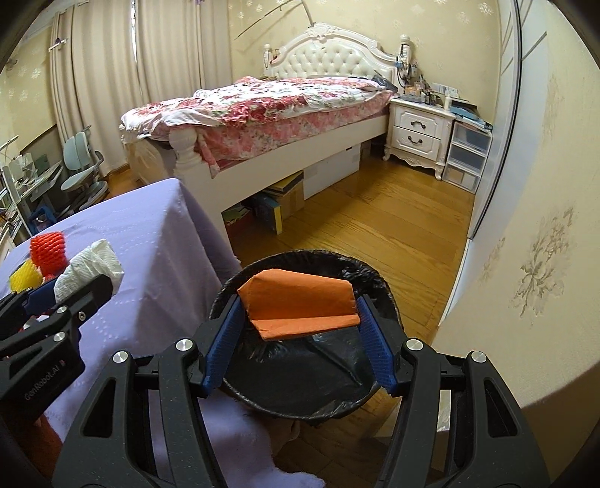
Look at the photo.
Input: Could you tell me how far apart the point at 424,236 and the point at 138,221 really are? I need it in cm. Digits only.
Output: 120.3
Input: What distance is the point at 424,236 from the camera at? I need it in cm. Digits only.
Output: 109.2
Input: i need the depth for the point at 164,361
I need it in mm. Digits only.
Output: 61
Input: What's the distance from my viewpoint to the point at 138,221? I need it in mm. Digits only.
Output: 259
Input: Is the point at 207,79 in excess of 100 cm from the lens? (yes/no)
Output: Yes.
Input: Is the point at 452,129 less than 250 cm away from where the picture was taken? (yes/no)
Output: Yes.
